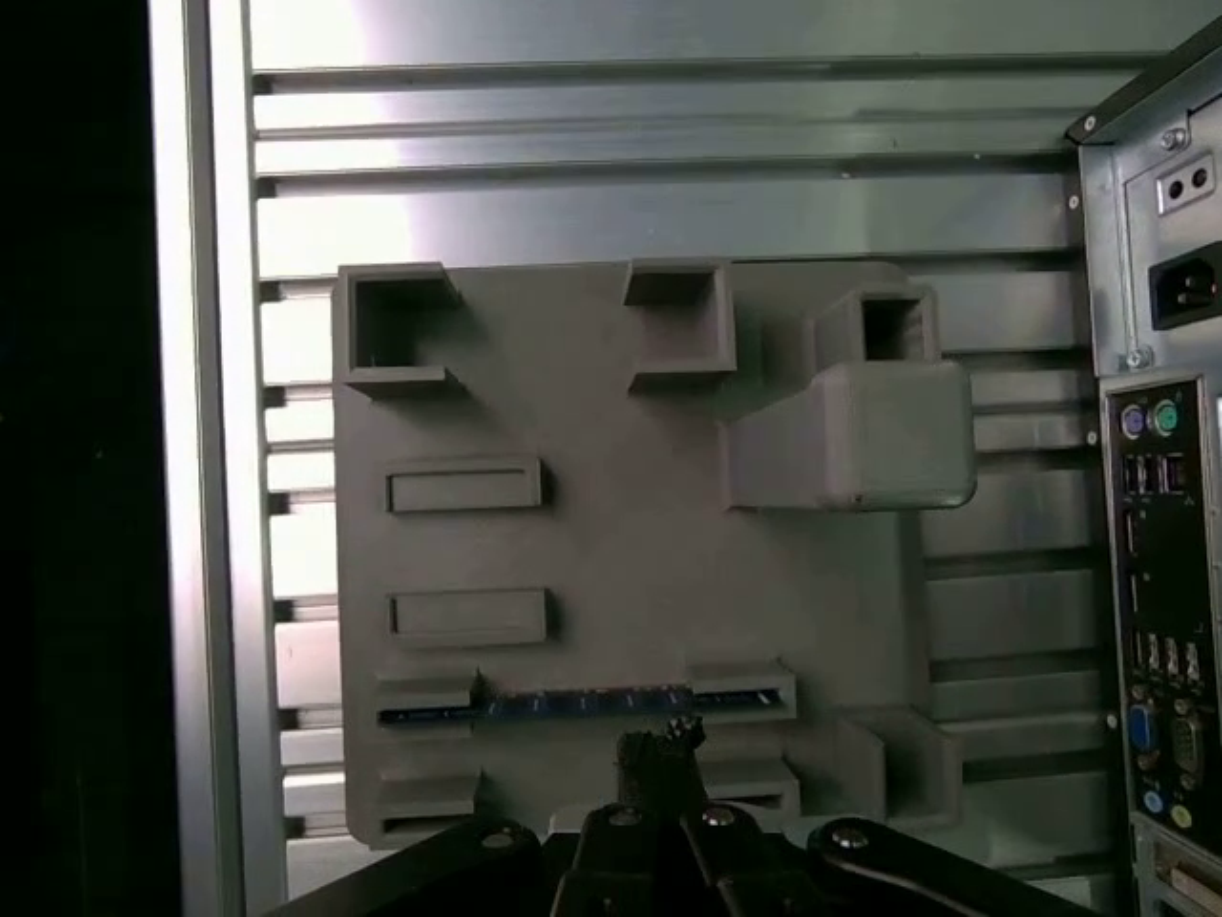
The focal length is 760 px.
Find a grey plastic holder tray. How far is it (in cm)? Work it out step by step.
Location: (562, 581)
Opposite edges: (338, 556), (914, 543)
Size in the image = √((914 − 338)² + (556 − 543)²) = 576 px
Real size ≈ 21.5 cm
Distance from the camera = focal length × real size ÷ size in the image = 760 × 21.5 ÷ 576 = 28.4 cm
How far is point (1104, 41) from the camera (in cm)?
30.4
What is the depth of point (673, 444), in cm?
28.1
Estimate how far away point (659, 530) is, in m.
0.280
